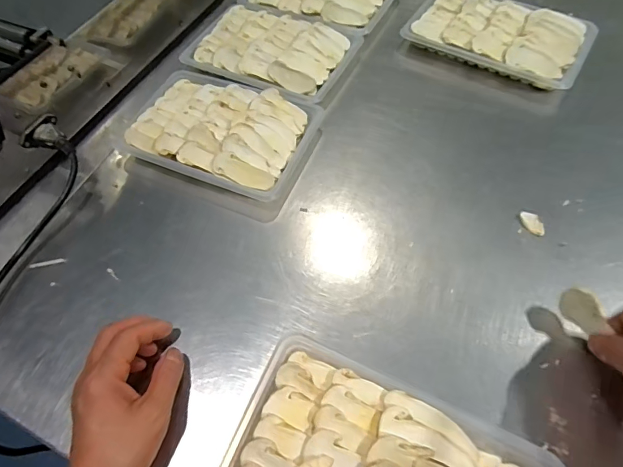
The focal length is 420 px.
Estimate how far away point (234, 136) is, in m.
0.471
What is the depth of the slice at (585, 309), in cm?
33.3
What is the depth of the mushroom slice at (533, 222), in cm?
40.7
